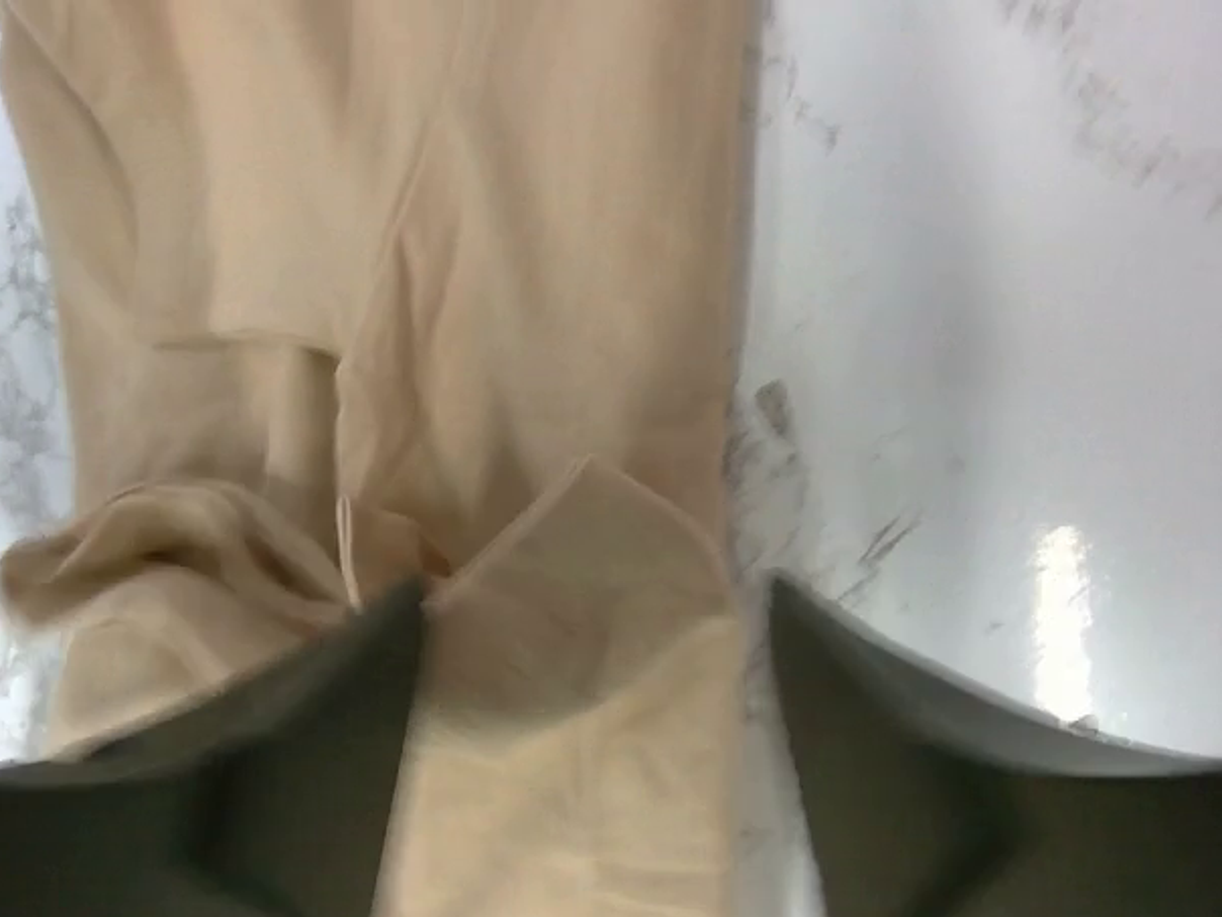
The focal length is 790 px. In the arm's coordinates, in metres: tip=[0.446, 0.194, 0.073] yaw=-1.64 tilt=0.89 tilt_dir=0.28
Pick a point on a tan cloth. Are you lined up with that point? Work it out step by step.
Tan cloth: pixel (391, 254)
Going straight down, the gripper lands at: (623, 586)
Offset right in the image ≈ -0.076 m
Offset up in the image ≈ 0.081 m
Image right, in the arm's axes = (cos(yaw), sin(yaw)) = (cos(-1.64), sin(-1.64)) = (-0.069, -0.998)
Image up, in the arm's axes = (-sin(yaw), cos(yaw)) = (0.998, -0.069)
Move = offset right * image right + offset up * image up = -0.076 * (-0.069, -0.998) + 0.081 * (0.998, -0.069) = (0.086, 0.070) m
Goal = tip + move = (0.446, 0.194) + (0.086, 0.070) = (0.532, 0.264) m
Distance to move = sqrt(0.086^2 + 0.070^2) = 0.111 m
Lined up (within 0.02 m)? 0.111 >= 0.02, so no
